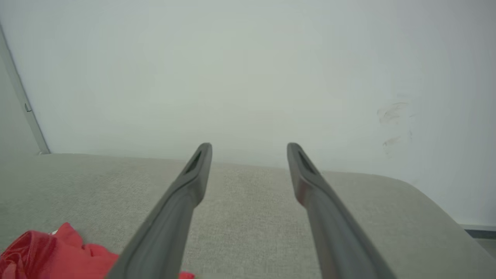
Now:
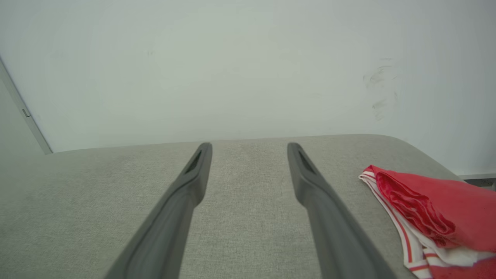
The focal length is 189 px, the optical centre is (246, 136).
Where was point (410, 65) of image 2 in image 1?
[428, 104]
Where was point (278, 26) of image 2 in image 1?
[292, 51]
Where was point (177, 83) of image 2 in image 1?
[181, 96]
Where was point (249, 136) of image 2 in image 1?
[250, 159]
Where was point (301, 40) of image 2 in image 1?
[315, 67]
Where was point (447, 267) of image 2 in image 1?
out of view
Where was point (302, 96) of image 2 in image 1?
[310, 124]
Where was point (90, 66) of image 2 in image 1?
[96, 68]
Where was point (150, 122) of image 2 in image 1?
[150, 131]
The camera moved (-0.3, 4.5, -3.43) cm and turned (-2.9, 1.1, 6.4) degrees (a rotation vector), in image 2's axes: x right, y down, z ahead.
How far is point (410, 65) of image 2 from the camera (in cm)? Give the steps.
In image 1: (428, 104)
Lens distortion: too large to triangulate
Depth by eye ≈ 56.7 cm
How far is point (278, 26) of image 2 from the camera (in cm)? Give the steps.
In image 1: (292, 51)
Lens distortion: small
Without the rotation = (292, 51) rotated by (2.9, -1.1, -6.4) degrees = (279, 35)
Disparity in y = 35 − 26 = 9 px, too small to triangulate
Depth by eye ≈ 56.9 cm
